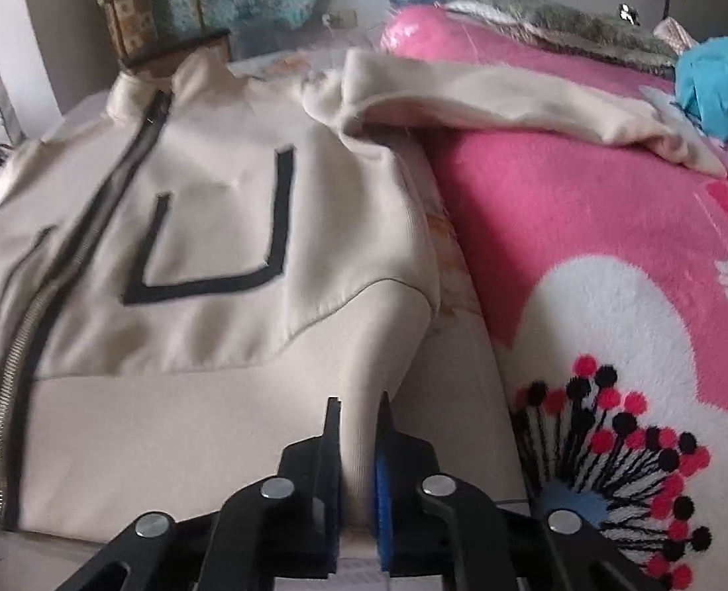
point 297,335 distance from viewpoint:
18 cm
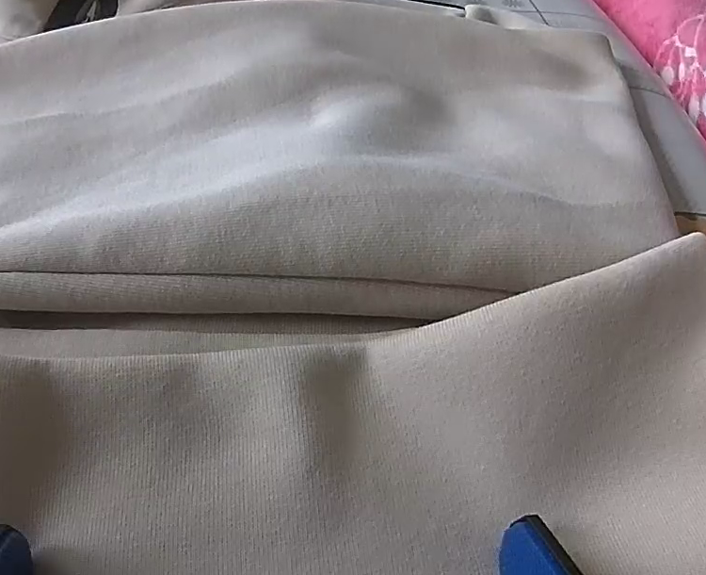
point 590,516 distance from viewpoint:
11 cm
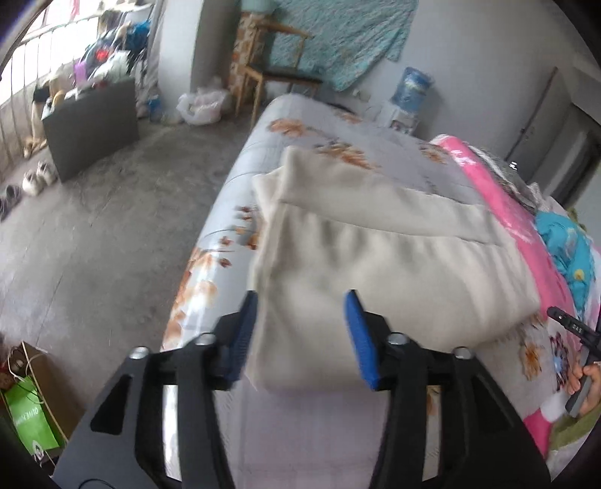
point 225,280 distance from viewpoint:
18 cm
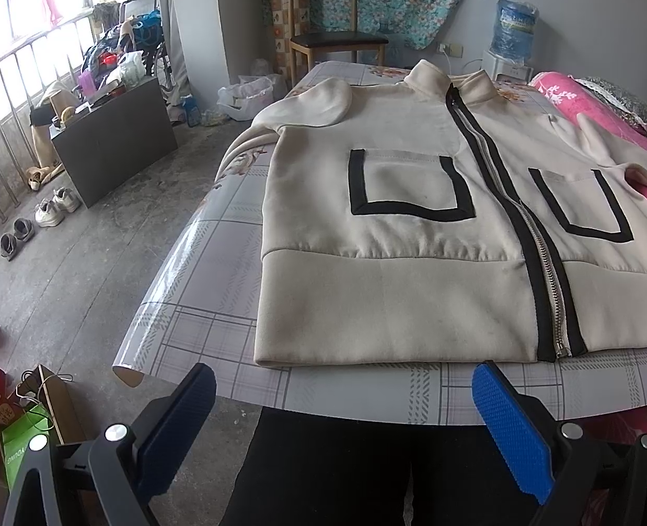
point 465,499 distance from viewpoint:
18 cm
